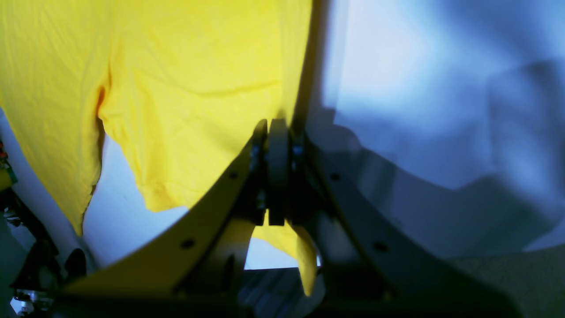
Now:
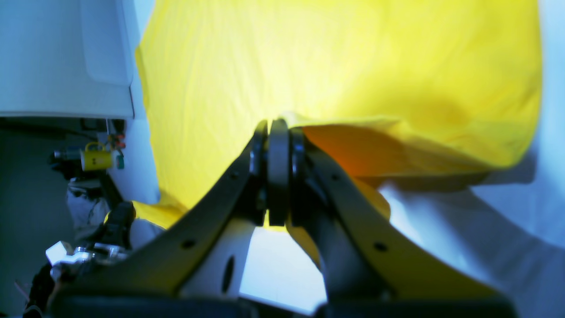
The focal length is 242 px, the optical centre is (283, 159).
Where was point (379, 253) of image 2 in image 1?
on the gripper
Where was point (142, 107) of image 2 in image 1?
out of view
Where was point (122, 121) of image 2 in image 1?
out of view
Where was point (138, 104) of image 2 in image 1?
out of view
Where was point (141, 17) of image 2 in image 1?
out of view
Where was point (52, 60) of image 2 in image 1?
out of view
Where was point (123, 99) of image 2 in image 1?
out of view
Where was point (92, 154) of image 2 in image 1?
out of view
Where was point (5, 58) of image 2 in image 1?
out of view
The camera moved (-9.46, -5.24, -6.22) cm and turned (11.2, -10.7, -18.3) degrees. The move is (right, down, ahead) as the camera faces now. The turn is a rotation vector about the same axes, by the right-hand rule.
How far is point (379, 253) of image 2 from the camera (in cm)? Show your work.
In image 1: it moves with the camera, so can't triangulate
Estimated depth ≈ 5.5 cm
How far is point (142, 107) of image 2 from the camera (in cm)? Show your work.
In image 1: out of view, so can't triangulate
Estimated depth ≈ 69.2 cm
